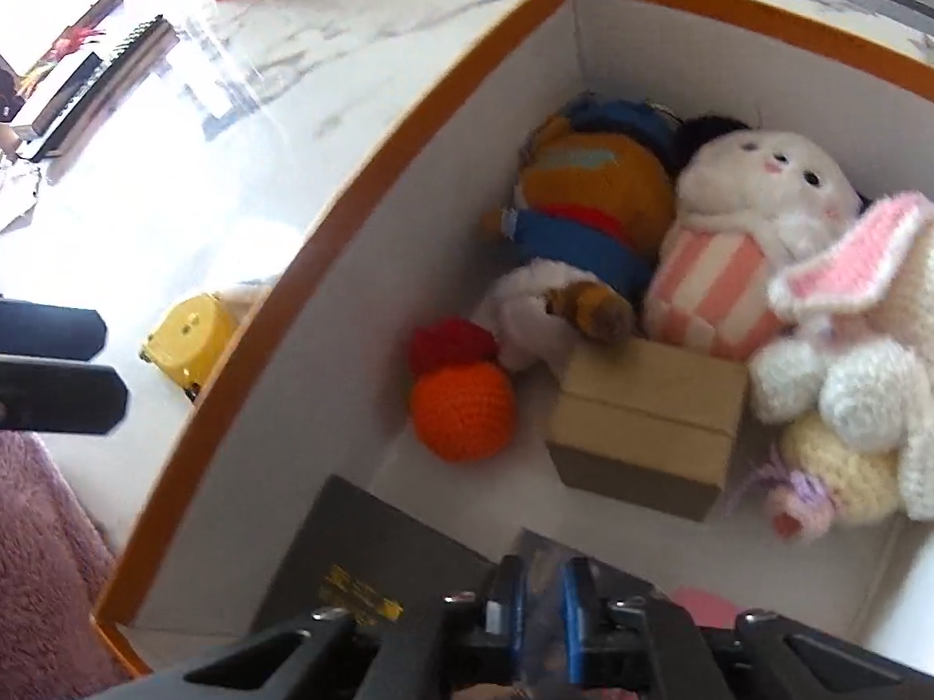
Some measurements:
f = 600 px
[request] To reach the crocheted bunny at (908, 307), does the orange crocheted fruit at (461, 405) need to go left or right, judging by the image?
[reply] right
[request] For grasp planning: is the width of the orange crocheted fruit at (461, 405) more than 2 cm?
[reply] yes
